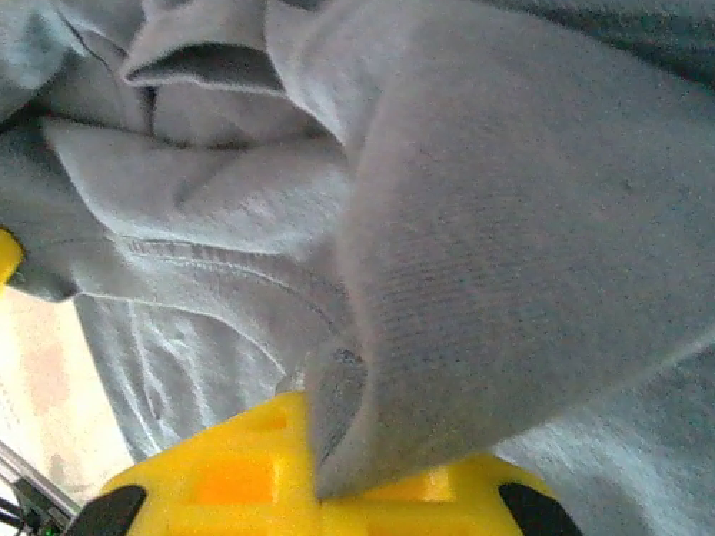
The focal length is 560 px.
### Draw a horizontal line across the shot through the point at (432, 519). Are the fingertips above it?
yes

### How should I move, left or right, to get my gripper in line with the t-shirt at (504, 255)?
right

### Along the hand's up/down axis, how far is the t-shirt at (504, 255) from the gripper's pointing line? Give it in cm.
3.7 cm up

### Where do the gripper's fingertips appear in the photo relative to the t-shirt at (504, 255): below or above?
below

